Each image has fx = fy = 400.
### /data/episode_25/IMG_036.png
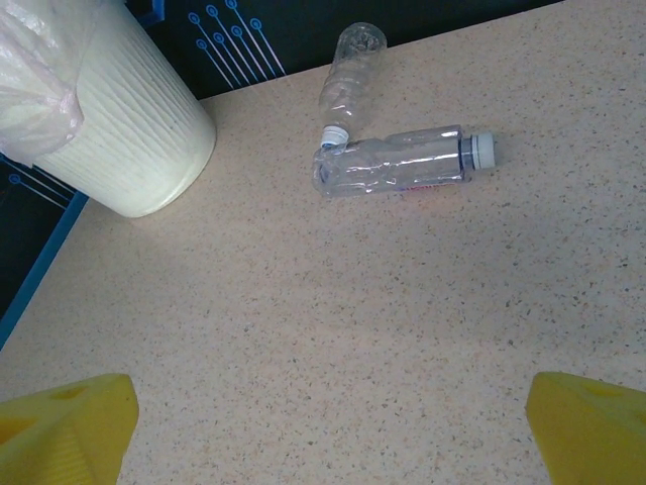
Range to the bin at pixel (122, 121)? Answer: 0.488 m.
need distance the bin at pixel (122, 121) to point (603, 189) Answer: 0.522 m.
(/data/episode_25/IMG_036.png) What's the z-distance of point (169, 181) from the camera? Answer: 0.572 m.
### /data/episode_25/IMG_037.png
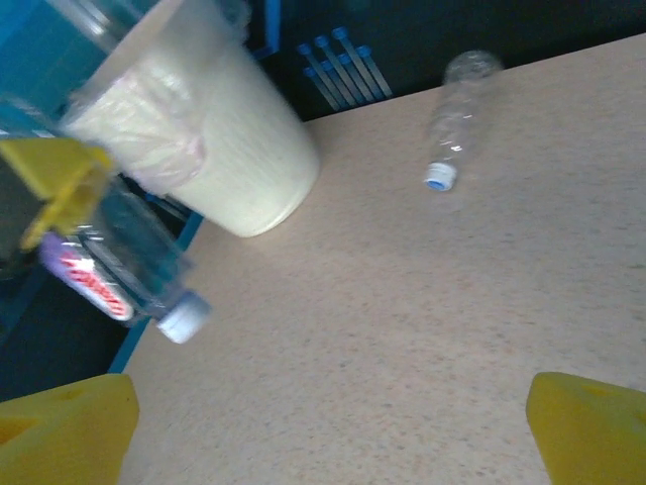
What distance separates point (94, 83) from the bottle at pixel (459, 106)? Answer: 0.533 m.
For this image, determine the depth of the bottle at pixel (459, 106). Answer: 0.448 m.
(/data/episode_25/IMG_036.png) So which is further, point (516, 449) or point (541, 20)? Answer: Point (541, 20).
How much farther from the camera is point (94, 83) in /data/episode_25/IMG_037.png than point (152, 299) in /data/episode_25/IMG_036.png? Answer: 0.089 m.
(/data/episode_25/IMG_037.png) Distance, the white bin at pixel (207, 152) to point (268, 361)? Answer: 0.279 m.
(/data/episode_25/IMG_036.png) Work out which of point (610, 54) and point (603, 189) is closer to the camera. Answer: Point (603, 189).
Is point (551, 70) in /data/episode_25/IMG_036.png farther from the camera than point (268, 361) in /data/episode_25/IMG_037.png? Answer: Nope.
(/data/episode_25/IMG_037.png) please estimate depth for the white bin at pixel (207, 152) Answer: 0.508 m.
